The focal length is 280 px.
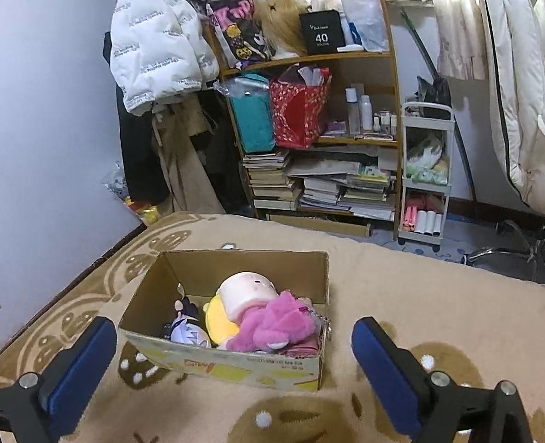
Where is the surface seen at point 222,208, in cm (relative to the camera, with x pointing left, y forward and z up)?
(23.7, 134.0, 6.4)

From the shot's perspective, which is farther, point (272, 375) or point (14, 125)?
point (14, 125)

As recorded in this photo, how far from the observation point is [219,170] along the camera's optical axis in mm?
1342

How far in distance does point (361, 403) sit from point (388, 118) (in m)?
0.995

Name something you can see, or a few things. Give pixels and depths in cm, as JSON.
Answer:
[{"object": "yellow plush", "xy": [217, 317], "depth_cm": 36.5}, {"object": "bookshelf", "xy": [327, 135], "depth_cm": 107.2}, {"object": "cardboard box", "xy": [231, 363], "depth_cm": 27.5}, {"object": "pale foam roll", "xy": [247, 292], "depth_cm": 33.4}, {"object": "purple-haired doll", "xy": [187, 331], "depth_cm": 31.6}, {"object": "pink plush", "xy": [272, 324], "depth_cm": 26.7}]

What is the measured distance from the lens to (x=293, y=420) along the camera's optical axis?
0.911 ft

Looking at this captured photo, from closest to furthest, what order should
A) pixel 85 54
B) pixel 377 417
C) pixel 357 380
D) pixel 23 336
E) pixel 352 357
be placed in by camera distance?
pixel 377 417, pixel 357 380, pixel 352 357, pixel 23 336, pixel 85 54

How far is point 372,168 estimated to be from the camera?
111.6 cm

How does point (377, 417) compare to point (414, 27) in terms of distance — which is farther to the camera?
point (414, 27)

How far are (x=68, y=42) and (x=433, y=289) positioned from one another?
1636 millimetres

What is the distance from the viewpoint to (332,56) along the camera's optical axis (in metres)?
0.855

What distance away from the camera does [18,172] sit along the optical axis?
2.745 feet

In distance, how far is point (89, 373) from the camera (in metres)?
0.069

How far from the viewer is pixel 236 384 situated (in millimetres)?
327

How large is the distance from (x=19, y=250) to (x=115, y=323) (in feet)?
3.133

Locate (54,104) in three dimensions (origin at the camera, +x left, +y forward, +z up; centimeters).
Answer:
(96.0, 92.2, 55.8)

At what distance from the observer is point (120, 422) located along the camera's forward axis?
0.277 meters

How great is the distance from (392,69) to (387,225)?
64.9cm
